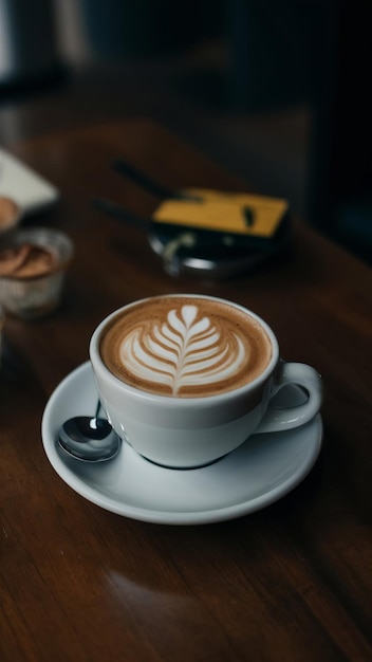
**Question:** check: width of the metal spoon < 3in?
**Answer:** Yes.

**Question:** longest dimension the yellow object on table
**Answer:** 3.9in.

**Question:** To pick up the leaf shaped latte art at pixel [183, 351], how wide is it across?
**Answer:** 2.7in.

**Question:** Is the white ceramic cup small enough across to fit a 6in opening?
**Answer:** Yes.

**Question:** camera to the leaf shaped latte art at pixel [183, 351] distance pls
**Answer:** 25.6in.

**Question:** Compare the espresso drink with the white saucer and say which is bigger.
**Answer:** The white saucer.

